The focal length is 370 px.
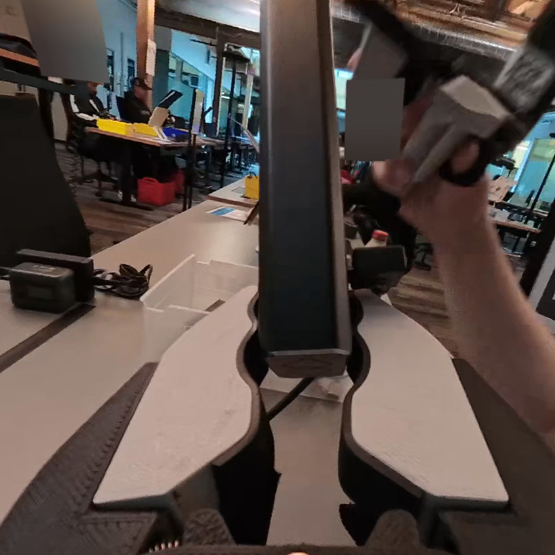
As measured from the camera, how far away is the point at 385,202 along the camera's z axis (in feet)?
0.999

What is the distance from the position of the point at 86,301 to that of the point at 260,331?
631mm

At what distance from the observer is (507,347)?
0.311 metres

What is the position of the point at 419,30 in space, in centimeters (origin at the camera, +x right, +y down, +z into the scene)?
(190.0, -317.3, 512.9)

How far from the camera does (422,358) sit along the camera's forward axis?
8.9 centimetres

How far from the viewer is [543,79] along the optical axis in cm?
27.1

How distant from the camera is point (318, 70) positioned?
0.117 metres

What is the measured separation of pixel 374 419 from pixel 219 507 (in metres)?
0.034

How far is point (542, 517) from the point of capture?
52 millimetres

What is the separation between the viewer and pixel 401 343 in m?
0.094

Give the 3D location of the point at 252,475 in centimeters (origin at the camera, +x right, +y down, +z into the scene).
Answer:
(-0.5, 3.9, 6.9)

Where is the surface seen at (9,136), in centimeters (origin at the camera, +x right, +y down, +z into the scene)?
(-60.4, -30.9, 95.6)

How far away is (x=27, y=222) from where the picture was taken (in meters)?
0.945

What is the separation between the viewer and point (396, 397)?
0.078 m
